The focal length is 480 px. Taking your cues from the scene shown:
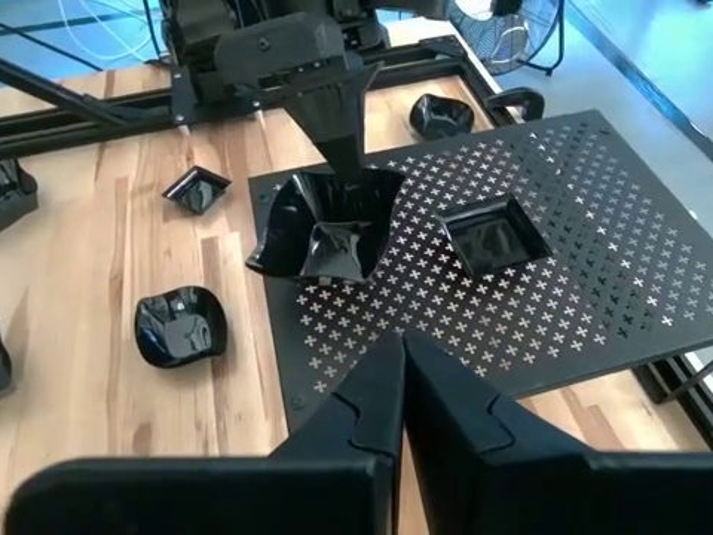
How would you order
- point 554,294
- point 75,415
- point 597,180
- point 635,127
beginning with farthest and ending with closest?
1. point 635,127
2. point 75,415
3. point 597,180
4. point 554,294

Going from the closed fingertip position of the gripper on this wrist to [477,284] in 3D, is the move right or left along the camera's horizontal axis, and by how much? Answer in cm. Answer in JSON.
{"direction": "right", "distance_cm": 7.2}

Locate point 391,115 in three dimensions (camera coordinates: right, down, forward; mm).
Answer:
(50, -216, 683)

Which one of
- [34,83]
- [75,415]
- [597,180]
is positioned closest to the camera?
[597,180]

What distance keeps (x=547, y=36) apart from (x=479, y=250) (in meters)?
2.098

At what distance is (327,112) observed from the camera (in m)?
0.282

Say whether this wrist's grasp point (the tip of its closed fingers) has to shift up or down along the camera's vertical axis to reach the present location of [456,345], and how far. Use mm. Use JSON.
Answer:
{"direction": "down", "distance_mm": 31}

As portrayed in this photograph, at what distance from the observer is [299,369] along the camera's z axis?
30.0 centimetres

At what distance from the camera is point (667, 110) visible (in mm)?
2064

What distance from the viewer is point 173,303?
0.486 metres

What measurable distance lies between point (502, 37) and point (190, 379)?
1971 millimetres

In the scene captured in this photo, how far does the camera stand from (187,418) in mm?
440

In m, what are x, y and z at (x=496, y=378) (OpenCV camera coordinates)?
(0.085, 0.067, 0.290)

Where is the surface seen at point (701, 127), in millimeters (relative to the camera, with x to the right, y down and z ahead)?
(1455, -592, 1995)

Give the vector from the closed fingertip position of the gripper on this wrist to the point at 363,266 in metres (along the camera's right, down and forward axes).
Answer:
(-0.007, -0.019, 0.219)

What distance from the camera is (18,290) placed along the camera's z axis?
0.531 m

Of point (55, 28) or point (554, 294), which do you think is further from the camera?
point (55, 28)

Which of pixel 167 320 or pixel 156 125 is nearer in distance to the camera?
pixel 167 320

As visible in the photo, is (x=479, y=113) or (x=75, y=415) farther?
(x=479, y=113)

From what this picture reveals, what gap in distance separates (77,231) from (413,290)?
45.2 centimetres

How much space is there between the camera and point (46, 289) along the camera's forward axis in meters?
0.531

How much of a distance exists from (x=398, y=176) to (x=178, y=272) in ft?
1.054

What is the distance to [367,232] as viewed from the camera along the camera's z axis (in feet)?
1.086

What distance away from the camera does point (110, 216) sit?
0.593 m

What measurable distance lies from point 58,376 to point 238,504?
0.525 m

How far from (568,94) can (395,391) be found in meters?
2.436

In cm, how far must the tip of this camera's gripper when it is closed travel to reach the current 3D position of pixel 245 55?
16.8
